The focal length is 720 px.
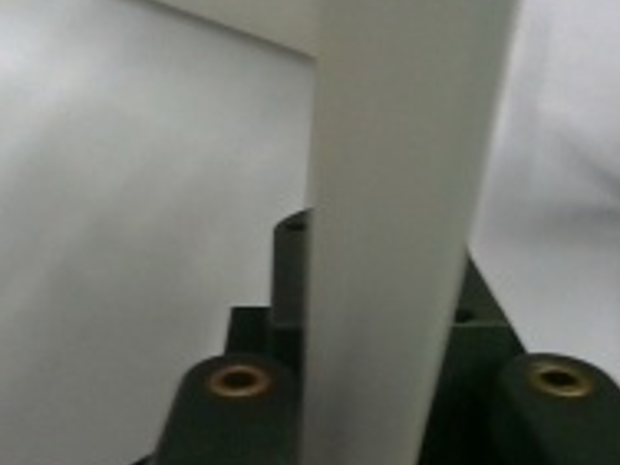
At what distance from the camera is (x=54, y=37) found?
0.295 meters

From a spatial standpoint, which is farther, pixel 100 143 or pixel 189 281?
pixel 100 143

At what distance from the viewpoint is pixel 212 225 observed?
248mm

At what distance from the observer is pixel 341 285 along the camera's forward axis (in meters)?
0.070

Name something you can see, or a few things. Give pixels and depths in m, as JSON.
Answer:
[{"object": "case", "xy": [400, 179], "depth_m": 0.063}]

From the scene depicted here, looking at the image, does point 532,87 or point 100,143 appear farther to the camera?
point 532,87

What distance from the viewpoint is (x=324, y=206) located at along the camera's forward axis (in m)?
0.066

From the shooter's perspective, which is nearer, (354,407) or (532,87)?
(354,407)

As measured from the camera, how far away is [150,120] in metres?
0.276

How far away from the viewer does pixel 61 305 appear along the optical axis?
0.212 meters

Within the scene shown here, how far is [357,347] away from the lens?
7.4 centimetres

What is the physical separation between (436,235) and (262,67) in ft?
0.859

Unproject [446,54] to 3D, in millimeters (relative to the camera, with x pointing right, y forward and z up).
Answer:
(11, 56, 14)

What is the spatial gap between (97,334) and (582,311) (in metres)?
0.171

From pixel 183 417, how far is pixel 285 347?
0.023 metres

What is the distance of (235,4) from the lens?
312 millimetres

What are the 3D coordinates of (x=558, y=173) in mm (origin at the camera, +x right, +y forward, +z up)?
(108, 316, 26)
